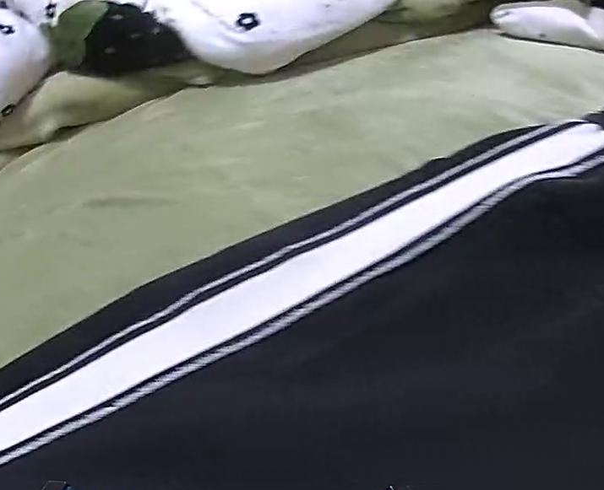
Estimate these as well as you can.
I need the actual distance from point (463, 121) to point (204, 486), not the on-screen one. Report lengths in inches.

14in or so.

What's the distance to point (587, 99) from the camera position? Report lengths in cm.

The camera is 42cm from point (587, 99).

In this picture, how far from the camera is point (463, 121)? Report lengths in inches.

Maybe 17in.

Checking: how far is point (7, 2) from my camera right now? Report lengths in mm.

611mm, roughly.

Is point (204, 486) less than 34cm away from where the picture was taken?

Yes

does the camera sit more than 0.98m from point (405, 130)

No

